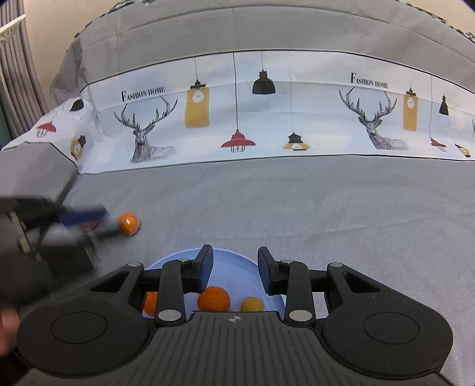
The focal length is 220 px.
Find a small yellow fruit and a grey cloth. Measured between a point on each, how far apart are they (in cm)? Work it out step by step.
Small yellow fruit: pixel (251, 304), depth ≈ 22.5 cm
Grey cloth: pixel (297, 207), depth ≈ 35.3 cm
Difference across the image ≈ 13.1 cm
Depth difference = 35.3 - 22.5 = 12.8 cm
Straight-line distance = √(difference across the image² + depth difference²) = √(13.1² + 12.8²) = 18.3 cm
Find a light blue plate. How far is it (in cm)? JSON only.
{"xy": [232, 261], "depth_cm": 27.5}
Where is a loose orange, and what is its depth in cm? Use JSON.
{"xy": [128, 223], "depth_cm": 33.1}
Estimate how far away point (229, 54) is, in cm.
46.4
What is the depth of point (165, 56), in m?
0.464
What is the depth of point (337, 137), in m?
0.497
